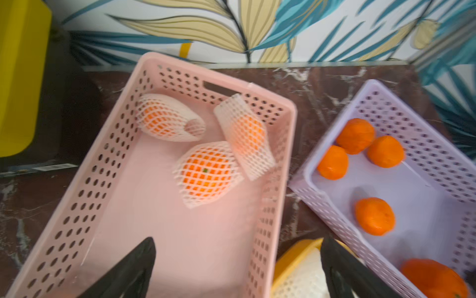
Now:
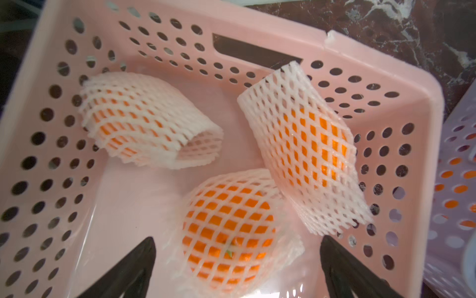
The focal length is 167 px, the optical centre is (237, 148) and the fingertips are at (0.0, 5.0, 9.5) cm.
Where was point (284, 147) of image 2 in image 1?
[234, 130]
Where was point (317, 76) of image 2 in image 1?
[249, 100]
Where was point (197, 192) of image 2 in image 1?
[190, 151]
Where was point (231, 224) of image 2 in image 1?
[209, 164]
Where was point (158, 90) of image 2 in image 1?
[176, 101]
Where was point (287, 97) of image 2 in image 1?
[235, 108]
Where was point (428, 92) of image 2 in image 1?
[290, 107]
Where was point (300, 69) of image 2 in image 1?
[240, 97]
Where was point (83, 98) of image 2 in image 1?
[139, 103]
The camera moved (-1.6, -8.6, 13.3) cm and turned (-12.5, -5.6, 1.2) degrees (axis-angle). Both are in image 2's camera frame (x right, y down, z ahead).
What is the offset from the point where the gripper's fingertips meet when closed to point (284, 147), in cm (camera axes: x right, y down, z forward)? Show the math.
Match in image 1: (234, 130)
Lens distortion: small
Corrected for the turn = (234, 130) rotated by (12.5, 5.6, -1.2) degrees = (250, 91)
Shift in y = 91 − 147 = -56 px
Pixels from centre = 91 − 148 = -57 px
Depth = (focal length × move down − pixels from centre × move ahead) ÷ shift = (167 × (-8.6) − (-57) × 13.3) ÷ (-56) = (-1436.2 − (-758.1)) ÷ (-56) = -678.1 ÷ (-56) = 12.1 cm
Right of the camera = (x − centre x) × depth ÷ focal length = (284 − 237) × 12.1 ÷ 167 = 3.4 cm
Down from the camera = (y − centre y) × depth ÷ focal length = (147 − 148) × 12.1 ÷ 167 = -0.1 cm
From the fingertips = (right, down, depth) − fingertips = (3.4, -0.1, 12.1) − (0.0, 5.0, 9.5) = (3.4, -5.1, 2.6) cm
Between the fingers? no
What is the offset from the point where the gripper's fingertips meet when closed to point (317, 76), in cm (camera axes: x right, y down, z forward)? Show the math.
Match in image 1: (249, 100)
Lens distortion: small
Corrected for the turn = (249, 100) rotated by (12.5, 5.6, -1.2) degrees = (266, 56)
Shift in x = 266 − 317 = -51 px
Pixels from centre = 266 − 237 = 29 px
Depth = (focal length × move right − pixels from centre × move ahead) ÷ shift = (167 × (-1.6) − 29 × 13.3) ÷ (-51) = (-267.2 − 385.7) ÷ (-51) = -652.9 ÷ (-51) = 12.8 cm
Right of the camera ≈ 6.2 cm
Down from the camera ≈ -5.2 cm
From the fingertips = (right, down, depth) − fingertips = (6.2, -5.2, 12.8) − (0.0, 5.0, 9.5) = (6.2, -10.2, 3.3) cm
Between the fingers? no
